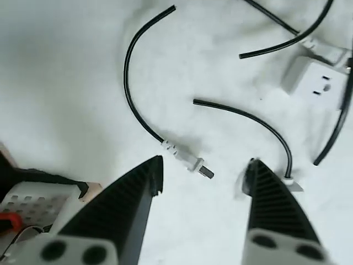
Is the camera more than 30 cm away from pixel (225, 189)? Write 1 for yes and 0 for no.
0

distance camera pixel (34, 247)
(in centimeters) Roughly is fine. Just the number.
7

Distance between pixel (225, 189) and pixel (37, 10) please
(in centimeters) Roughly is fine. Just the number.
21

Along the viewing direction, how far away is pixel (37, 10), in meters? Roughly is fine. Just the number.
0.17

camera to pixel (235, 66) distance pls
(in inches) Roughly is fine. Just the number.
8

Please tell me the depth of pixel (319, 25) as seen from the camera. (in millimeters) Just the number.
183

